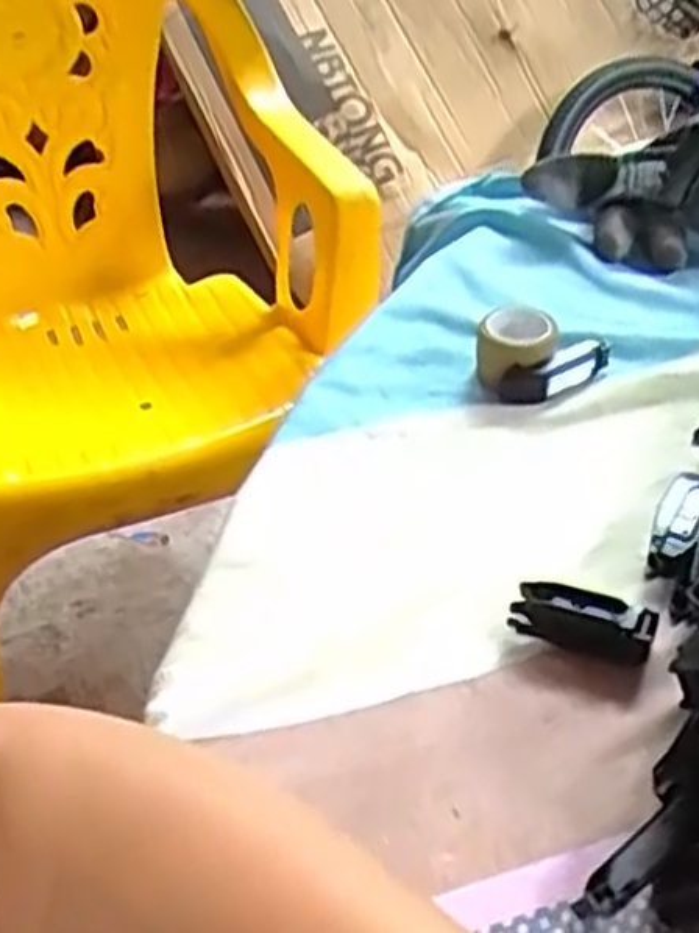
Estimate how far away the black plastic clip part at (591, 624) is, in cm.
37.8
